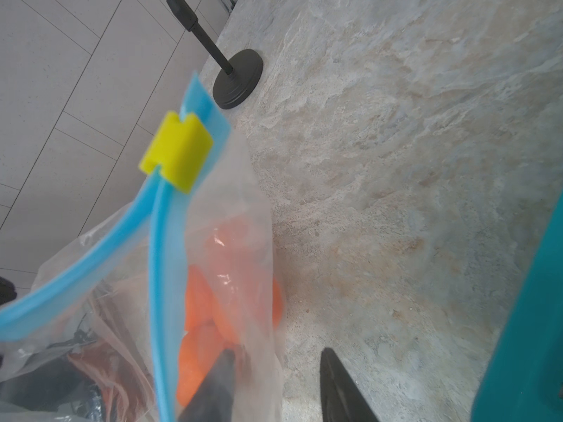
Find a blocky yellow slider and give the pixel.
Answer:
[177, 153]

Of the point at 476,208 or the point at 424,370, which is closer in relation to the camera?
the point at 424,370

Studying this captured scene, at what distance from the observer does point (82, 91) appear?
51.3 cm

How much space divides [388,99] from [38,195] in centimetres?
70.0

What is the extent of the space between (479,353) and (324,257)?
0.148 meters

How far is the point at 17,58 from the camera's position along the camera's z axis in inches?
17.26

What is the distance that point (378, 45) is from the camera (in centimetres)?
33.5

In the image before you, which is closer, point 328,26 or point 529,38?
point 529,38

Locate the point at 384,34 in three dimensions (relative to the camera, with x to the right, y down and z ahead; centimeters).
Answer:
(14.0, -22.3, 33.6)

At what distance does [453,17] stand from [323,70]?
161 millimetres

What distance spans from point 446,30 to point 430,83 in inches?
2.64

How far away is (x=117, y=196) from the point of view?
61.4 cm

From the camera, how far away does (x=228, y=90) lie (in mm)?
474

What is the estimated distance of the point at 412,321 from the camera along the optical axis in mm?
208

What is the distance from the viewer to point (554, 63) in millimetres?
221

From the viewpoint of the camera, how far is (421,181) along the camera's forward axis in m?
0.246

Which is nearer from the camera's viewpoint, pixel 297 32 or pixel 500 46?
pixel 500 46

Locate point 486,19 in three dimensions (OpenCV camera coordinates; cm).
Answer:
(22.0, -19.1, 26.8)
